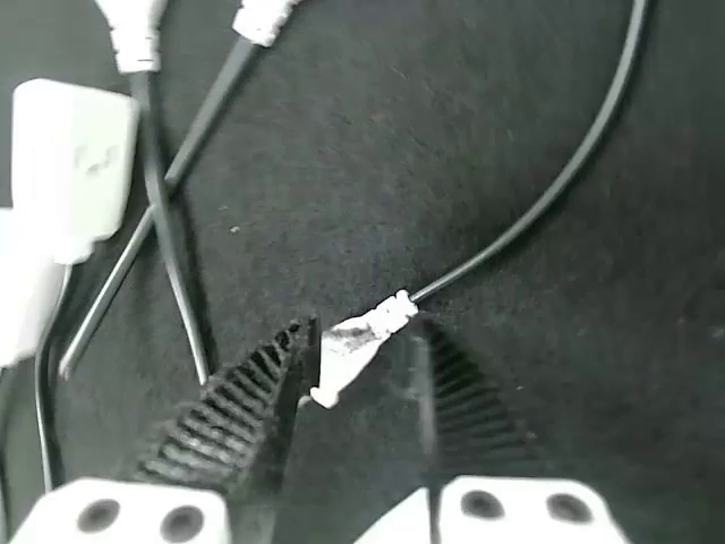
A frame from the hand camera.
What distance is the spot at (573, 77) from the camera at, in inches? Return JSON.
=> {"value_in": 5.2}
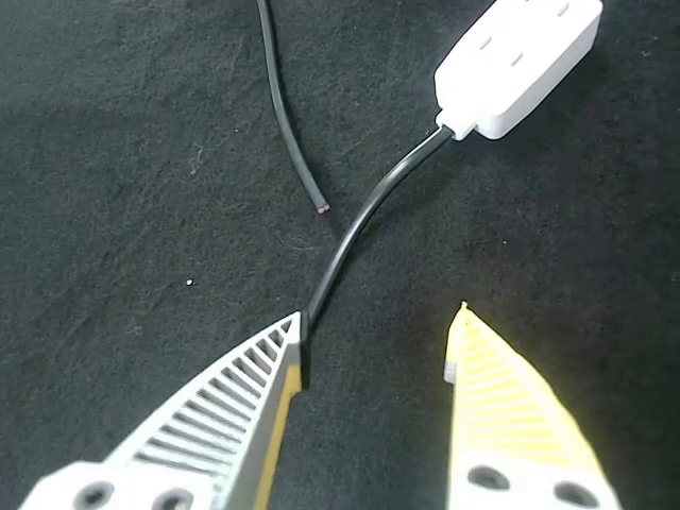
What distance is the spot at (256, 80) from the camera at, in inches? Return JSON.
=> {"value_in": 7.8}
